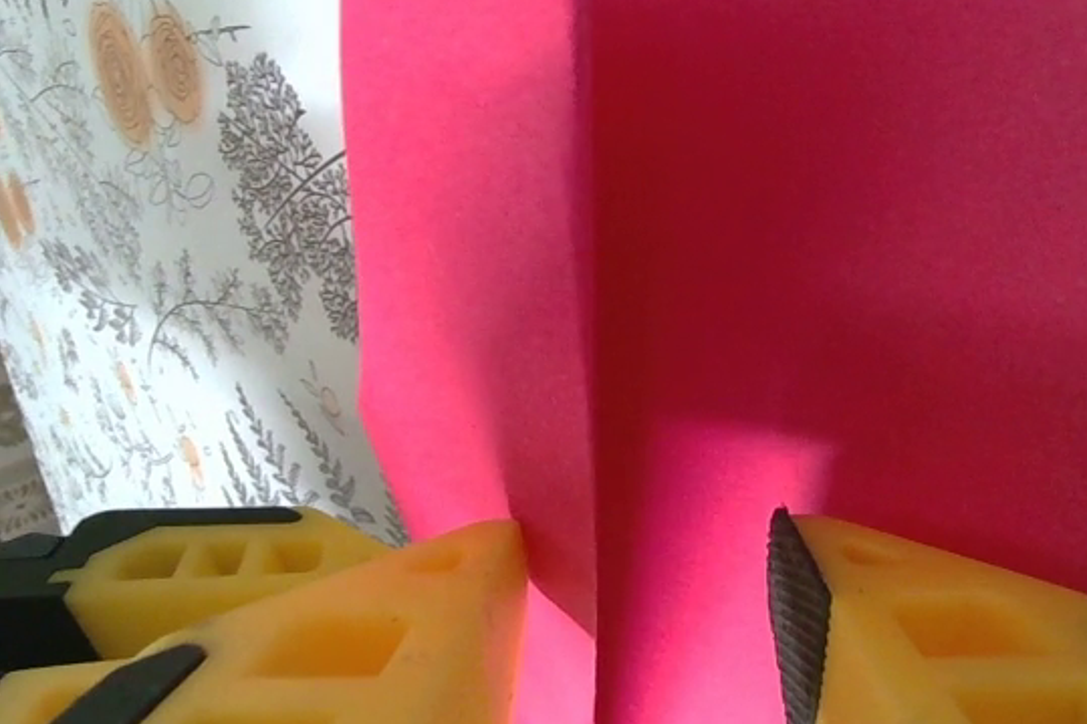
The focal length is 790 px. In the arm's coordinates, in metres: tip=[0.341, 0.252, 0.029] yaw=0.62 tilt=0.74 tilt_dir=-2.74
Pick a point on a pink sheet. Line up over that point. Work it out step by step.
Pink sheet: at (930, 210)
Spot straight below the gripper: (698, 516)
Gap right in the image ~ 0.024 m
Gap up in the image ~ 0.043 m
Image right, in the arm's axes = (cos(yaw), sin(yaw)) = (cos(0.62), sin(0.62)) = (0.814, 0.581)
Image up, in the arm's axes = (-sin(yaw), cos(yaw)) = (-0.581, 0.814)
Move = gap right * image right + gap up * image up = 0.024 * (0.814, 0.581) + 0.043 * (-0.581, 0.814) = (-0.005, 0.049) m
Target = tip + move = (0.341, 0.252) + (-0.005, 0.049) = (0.336, 0.301) m
Length of the move = sqrt((-0.005)**2 + 0.049**2) = 0.049 m
Lined up before moving (within 0.02 m)? 0.049 >= 0.02, so no
